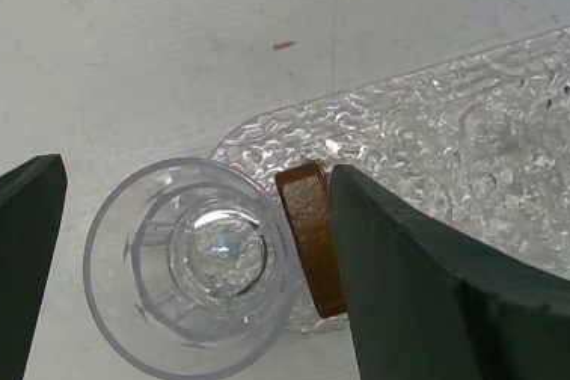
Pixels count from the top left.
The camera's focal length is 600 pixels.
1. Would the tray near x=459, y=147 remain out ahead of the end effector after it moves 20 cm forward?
No
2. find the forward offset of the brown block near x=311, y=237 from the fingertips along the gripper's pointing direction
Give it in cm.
The forward offset of the brown block near x=311, y=237 from the gripper's fingertips along the gripper's pointing direction is 2.6 cm.
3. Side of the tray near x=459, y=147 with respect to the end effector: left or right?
Aligning the TCP with the tray near x=459, y=147 requires a shift to the right.
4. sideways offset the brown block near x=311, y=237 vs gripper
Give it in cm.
Centering the tool tip on the brown block near x=311, y=237 calls for a sideways translation of 4.2 cm right.
